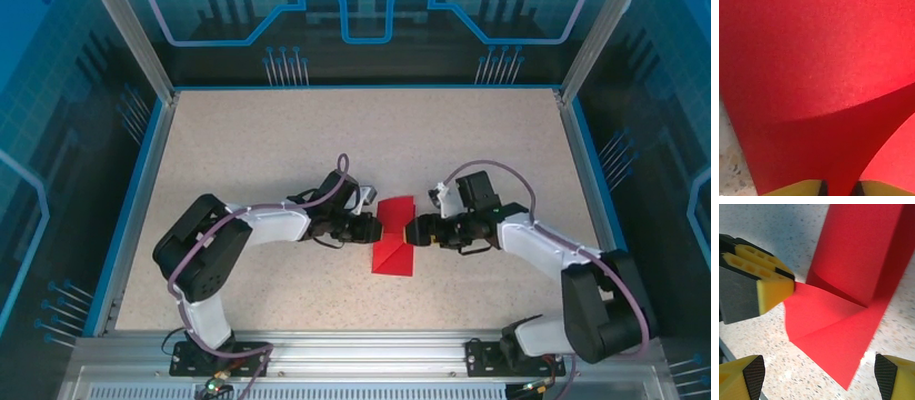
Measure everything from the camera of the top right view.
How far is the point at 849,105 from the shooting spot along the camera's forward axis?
0.13 meters

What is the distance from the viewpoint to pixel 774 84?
0.368ft

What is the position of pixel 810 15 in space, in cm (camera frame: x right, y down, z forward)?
(-0.2, -2.6, 11.6)

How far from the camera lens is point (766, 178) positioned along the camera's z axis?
115 millimetres

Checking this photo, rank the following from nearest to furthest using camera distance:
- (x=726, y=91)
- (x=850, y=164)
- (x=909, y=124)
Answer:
(x=726, y=91)
(x=850, y=164)
(x=909, y=124)

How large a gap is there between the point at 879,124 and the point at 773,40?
0.176ft

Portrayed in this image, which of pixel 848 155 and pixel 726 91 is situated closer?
pixel 726 91

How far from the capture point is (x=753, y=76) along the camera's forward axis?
10.8cm

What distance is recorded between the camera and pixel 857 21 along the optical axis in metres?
0.13

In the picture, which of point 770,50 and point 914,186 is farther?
point 914,186

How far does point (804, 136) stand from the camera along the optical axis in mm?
121

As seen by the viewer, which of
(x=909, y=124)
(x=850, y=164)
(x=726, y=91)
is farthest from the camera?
(x=909, y=124)

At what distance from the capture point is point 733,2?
0.10m

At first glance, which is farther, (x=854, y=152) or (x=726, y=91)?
(x=854, y=152)

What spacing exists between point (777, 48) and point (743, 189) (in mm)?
43

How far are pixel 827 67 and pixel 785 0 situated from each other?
0.086 feet

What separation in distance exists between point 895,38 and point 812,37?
0.04m

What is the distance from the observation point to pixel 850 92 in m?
0.13

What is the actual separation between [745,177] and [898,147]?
0.07 m

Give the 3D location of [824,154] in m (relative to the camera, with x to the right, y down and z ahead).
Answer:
(0.003, 0.019, 0.126)

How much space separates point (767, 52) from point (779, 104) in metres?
0.02

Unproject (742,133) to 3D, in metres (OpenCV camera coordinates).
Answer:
(-0.022, 0.010, 0.109)

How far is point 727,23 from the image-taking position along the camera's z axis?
0.333 feet
